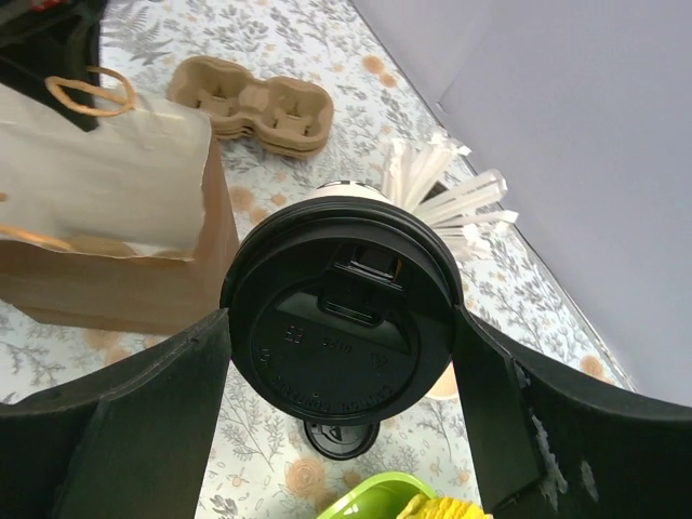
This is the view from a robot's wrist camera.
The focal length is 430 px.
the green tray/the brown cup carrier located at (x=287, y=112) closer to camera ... green tray
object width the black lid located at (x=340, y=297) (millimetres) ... 78
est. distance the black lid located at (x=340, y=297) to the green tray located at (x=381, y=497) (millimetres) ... 414
